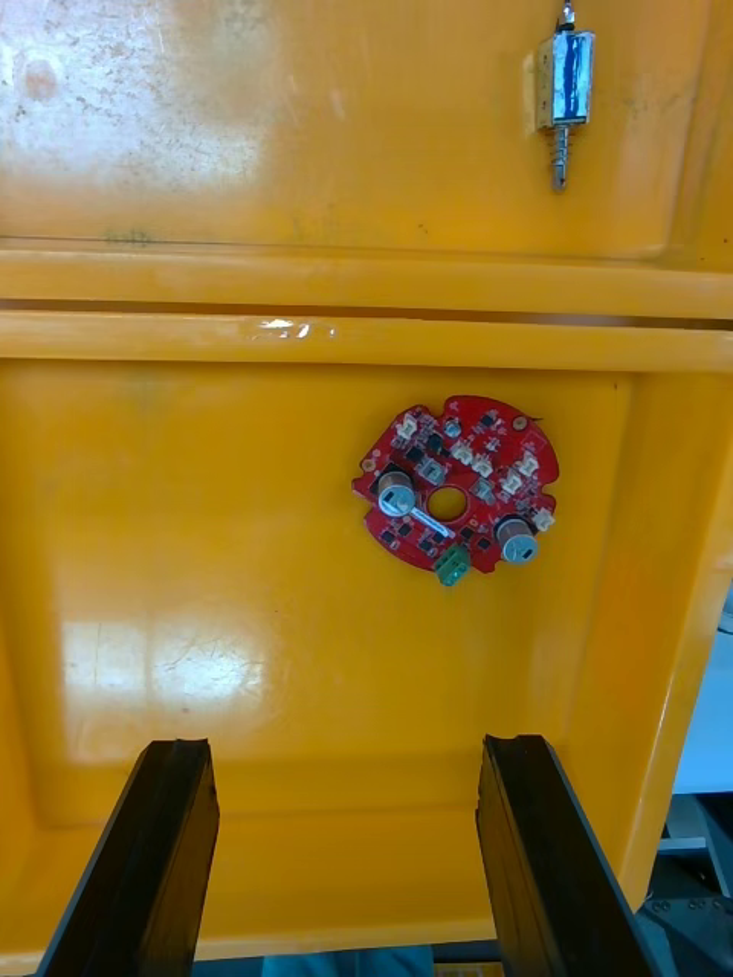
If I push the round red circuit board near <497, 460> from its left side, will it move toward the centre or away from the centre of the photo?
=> away from the centre
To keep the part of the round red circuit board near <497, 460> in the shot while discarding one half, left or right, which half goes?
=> left
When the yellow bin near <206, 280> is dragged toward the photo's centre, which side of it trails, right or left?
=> left
